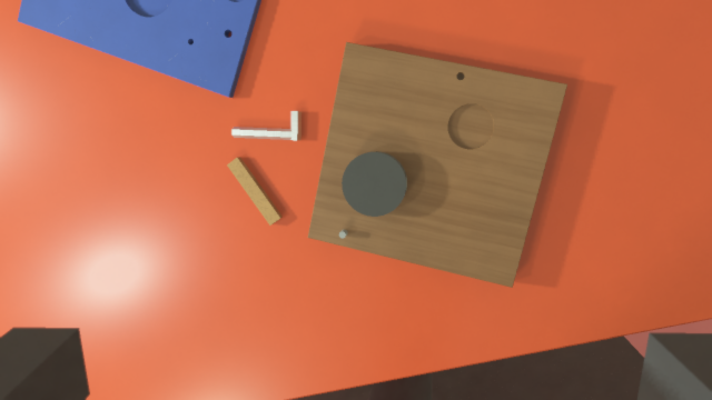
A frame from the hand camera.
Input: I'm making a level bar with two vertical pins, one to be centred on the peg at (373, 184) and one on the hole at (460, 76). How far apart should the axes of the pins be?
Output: 10.4 cm.
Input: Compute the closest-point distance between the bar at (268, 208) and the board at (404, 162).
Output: 2.9 cm.
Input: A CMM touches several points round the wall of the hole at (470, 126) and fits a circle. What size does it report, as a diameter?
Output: 3.5 cm.
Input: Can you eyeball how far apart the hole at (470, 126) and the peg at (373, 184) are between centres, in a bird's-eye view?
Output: 8.5 cm.
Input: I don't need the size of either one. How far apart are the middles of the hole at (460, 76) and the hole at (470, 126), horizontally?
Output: 3.9 cm.
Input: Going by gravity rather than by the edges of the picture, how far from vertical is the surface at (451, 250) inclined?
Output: 90°.
